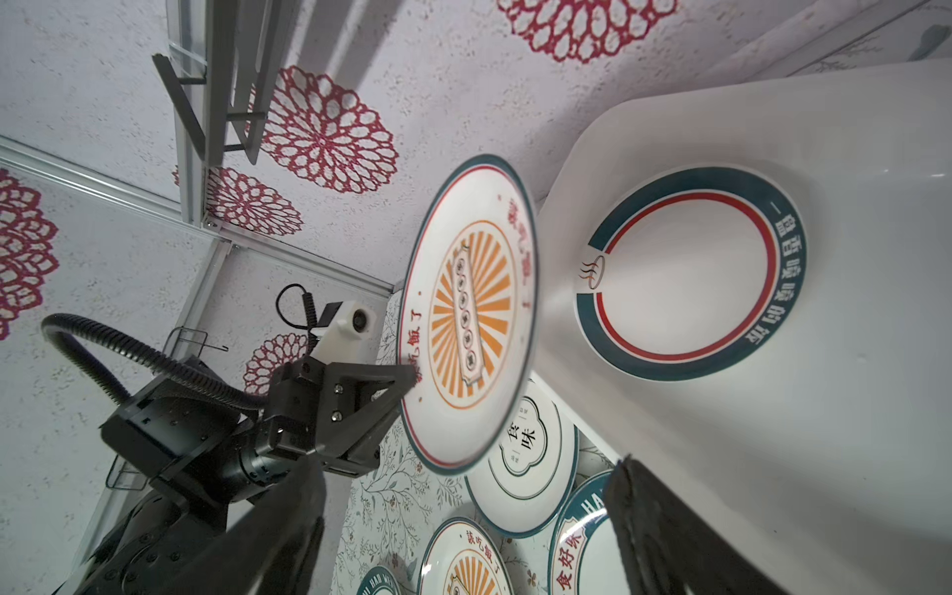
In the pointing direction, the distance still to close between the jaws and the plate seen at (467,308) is 134 mm.
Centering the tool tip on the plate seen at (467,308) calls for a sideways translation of 5 mm left.
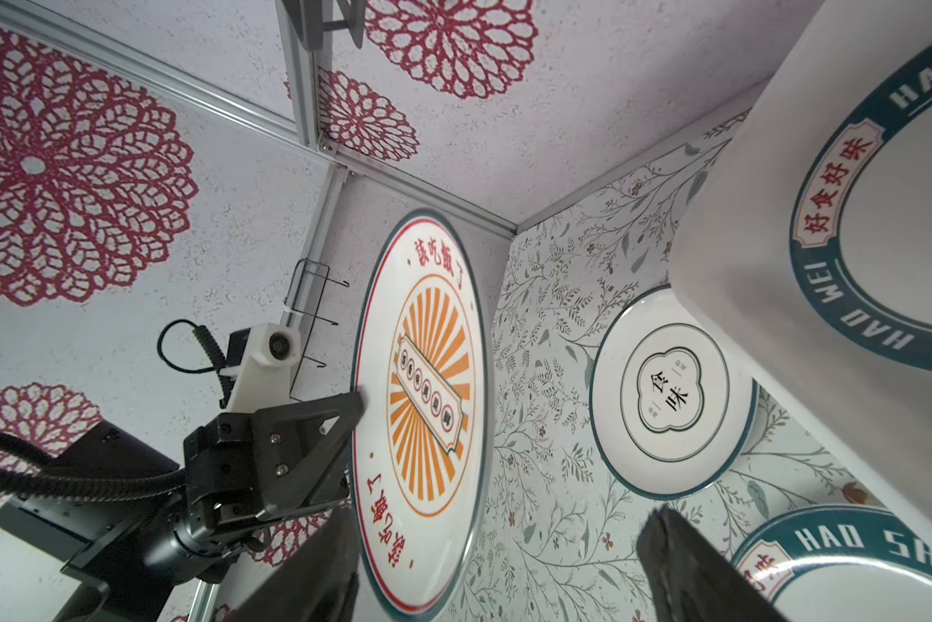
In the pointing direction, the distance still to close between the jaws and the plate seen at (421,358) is 109 mm.
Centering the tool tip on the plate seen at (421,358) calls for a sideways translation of 48 mm left.
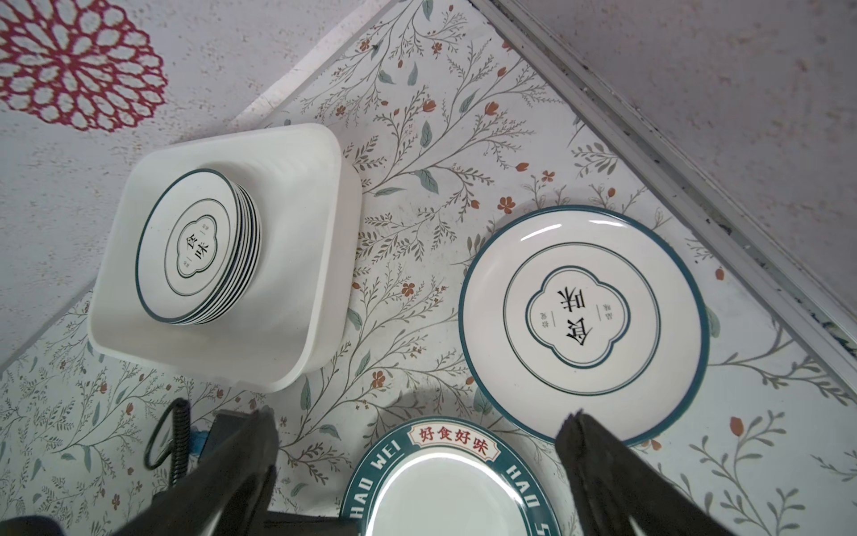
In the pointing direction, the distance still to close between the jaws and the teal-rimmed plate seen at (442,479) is 96 mm.
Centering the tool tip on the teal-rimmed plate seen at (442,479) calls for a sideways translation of 14 mm right.
